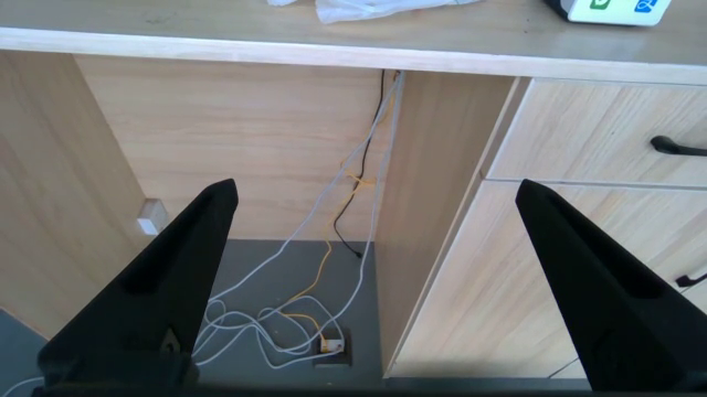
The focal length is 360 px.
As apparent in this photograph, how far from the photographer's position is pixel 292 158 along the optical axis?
106.0cm

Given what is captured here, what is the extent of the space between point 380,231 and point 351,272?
195mm

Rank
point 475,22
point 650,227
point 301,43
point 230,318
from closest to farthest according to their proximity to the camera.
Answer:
point 301,43
point 475,22
point 650,227
point 230,318

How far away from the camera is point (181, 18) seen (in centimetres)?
31.4

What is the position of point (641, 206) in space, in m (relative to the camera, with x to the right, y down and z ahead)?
(0.350, 0.000, 0.449)

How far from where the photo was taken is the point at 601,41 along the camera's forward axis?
0.332m

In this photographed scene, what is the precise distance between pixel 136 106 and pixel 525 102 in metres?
0.943

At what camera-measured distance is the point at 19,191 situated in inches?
27.83

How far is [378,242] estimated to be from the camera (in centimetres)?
123.9

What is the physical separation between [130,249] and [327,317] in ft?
2.060

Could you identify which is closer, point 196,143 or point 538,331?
point 538,331

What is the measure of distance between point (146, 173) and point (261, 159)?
1.186 feet

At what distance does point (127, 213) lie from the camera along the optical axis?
41.81 inches

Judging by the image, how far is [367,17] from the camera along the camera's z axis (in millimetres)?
326

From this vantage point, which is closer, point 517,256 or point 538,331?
point 517,256

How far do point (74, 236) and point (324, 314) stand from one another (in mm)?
704

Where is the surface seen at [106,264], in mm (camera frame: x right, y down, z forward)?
(-665, 154, 976)

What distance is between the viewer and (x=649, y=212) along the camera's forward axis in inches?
18.10

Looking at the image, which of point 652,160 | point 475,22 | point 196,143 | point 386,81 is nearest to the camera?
point 475,22

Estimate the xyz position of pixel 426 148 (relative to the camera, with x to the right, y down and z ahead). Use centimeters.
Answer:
(12.8, -10.4, 65.6)

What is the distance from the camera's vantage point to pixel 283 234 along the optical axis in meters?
1.322

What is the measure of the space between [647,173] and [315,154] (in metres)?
0.789
